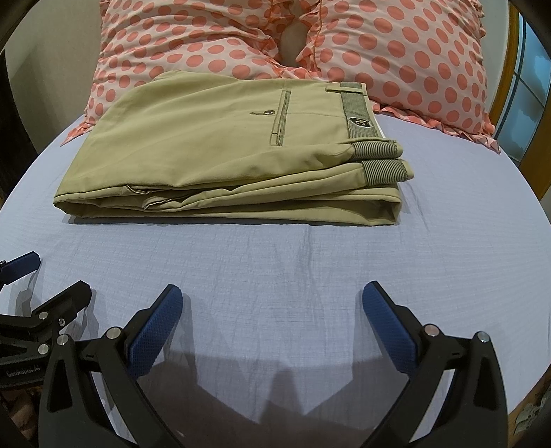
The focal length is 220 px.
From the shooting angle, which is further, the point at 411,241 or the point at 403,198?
the point at 403,198

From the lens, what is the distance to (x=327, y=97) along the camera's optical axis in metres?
0.228

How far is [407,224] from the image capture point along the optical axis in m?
0.144

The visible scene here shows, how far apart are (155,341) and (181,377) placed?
1.28 inches

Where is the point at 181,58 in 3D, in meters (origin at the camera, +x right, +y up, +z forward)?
(-0.160, 0.281, 0.262)

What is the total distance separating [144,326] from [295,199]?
0.373ft

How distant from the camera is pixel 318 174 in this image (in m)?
0.133

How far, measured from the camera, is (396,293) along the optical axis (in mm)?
114

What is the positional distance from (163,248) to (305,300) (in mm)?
98

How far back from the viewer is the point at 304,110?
0.205m

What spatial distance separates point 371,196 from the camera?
0.437 ft

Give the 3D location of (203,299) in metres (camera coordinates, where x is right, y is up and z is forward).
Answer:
(-0.041, -0.043, 0.112)

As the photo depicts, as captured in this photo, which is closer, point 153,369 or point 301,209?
point 153,369

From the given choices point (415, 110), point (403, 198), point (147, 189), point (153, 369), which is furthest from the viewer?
point (415, 110)

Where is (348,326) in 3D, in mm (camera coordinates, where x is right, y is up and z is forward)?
(39, -56, 103)

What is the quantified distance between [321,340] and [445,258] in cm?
11.4

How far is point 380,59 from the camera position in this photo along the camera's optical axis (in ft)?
0.744

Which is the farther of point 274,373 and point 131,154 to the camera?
point 131,154

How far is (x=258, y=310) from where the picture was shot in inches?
4.31

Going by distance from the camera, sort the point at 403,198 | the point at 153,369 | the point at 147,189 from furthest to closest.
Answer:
the point at 403,198
the point at 147,189
the point at 153,369

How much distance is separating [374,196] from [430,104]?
0.295 metres

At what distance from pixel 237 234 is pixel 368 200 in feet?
0.310

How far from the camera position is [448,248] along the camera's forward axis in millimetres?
131
